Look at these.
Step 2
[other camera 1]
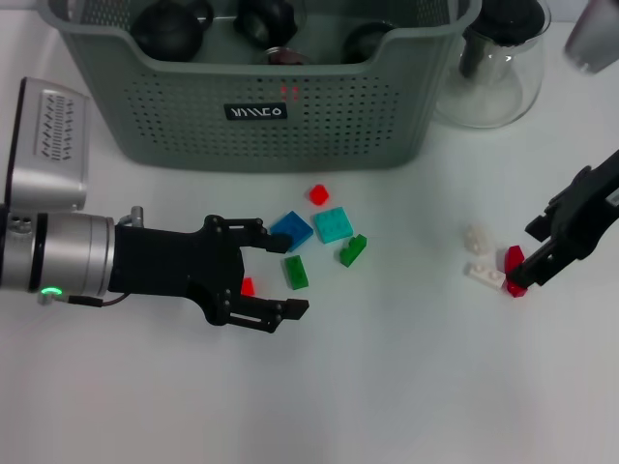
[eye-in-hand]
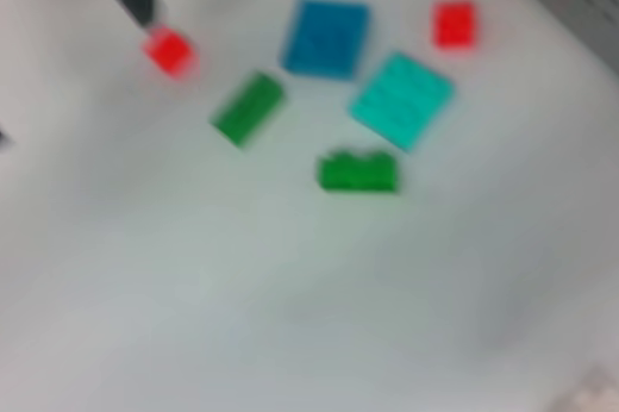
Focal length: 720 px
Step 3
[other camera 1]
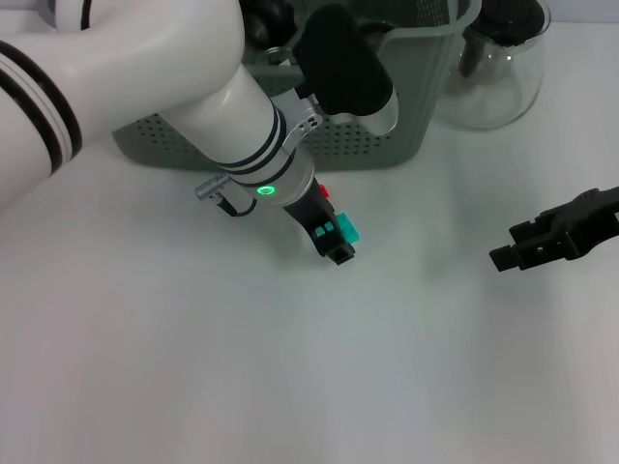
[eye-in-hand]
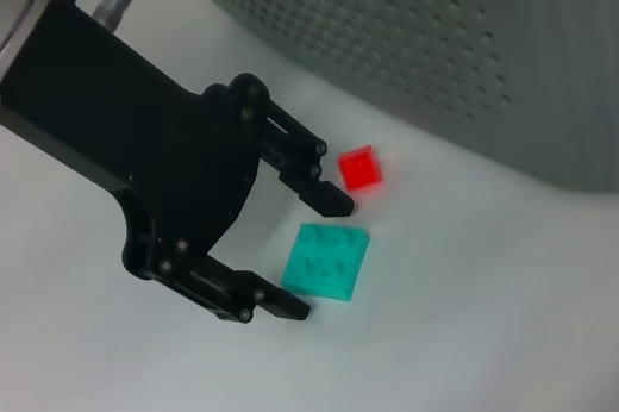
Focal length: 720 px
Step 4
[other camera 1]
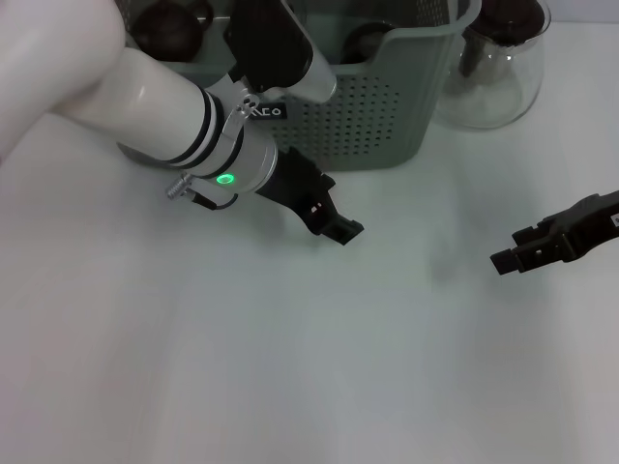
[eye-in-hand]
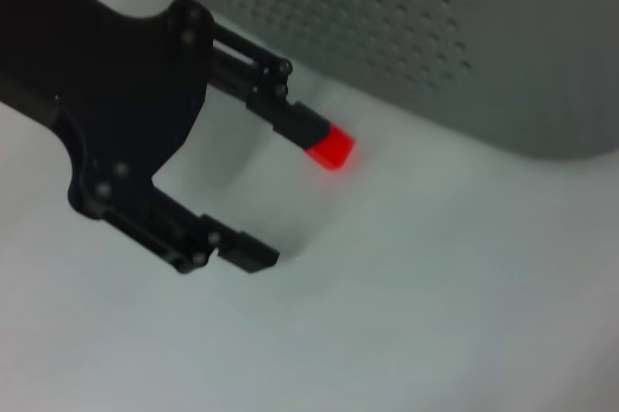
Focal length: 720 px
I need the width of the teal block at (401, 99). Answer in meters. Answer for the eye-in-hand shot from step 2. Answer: 0.030 m
